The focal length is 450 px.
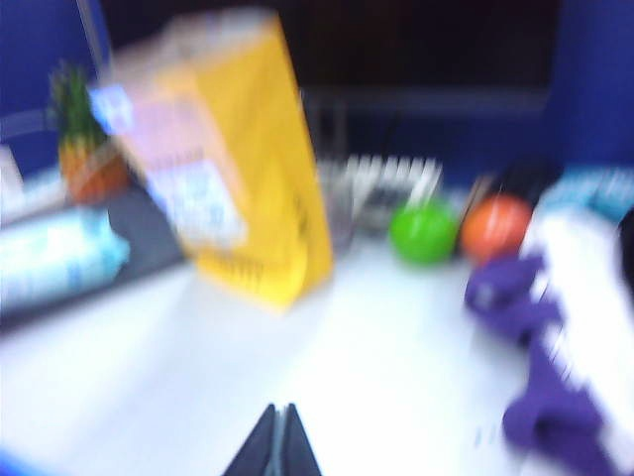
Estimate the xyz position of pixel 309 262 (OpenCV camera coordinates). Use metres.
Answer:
(-0.014, 0.028, 0.487)

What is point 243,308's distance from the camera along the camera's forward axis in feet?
1.573

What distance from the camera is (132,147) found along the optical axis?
391 millimetres

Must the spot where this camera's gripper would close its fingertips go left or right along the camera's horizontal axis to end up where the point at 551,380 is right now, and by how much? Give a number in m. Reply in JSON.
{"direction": "right", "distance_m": 0.163}

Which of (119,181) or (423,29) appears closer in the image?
(423,29)

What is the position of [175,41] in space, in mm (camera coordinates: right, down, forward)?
(-145, -193, 448)

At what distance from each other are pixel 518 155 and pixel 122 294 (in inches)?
22.10

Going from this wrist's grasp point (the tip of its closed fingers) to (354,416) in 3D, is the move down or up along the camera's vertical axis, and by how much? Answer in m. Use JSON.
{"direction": "down", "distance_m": 0.101}

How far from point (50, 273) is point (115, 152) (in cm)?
31.5

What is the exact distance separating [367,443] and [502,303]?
0.167 meters

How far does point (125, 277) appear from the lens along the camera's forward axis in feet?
1.734

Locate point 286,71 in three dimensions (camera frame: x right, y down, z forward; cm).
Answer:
(-3.0, -13.8, 38.0)

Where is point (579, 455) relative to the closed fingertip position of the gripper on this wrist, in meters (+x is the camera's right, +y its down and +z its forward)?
(0.166, 0.097, 0.180)

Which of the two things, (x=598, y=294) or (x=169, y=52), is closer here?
(x=598, y=294)

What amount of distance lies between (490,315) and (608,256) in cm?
12.1

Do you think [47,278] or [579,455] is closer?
[579,455]

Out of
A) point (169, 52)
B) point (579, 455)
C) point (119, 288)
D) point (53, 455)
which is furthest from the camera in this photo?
point (119, 288)

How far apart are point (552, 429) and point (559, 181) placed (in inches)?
14.48

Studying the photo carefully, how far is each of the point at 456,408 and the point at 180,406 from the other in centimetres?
21.9

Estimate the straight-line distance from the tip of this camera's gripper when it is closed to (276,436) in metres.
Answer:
0.008

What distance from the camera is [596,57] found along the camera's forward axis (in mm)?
560

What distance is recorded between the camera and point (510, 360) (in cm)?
38.7

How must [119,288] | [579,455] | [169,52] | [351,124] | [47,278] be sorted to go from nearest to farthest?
[579,455]
[169,52]
[47,278]
[119,288]
[351,124]

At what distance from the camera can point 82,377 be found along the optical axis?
40.7cm

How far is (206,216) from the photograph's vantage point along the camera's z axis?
0.436 metres

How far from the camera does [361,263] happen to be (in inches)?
21.48

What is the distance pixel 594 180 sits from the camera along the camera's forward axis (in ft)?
1.744
